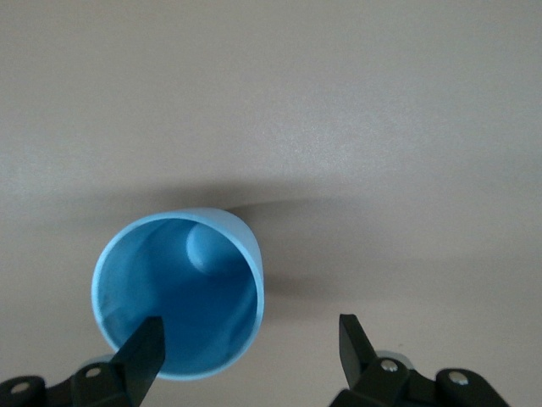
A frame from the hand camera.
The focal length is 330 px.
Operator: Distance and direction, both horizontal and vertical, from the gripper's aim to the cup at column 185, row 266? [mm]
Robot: Left 55 mm; up 3 mm.
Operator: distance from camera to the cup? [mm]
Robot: 248 mm.
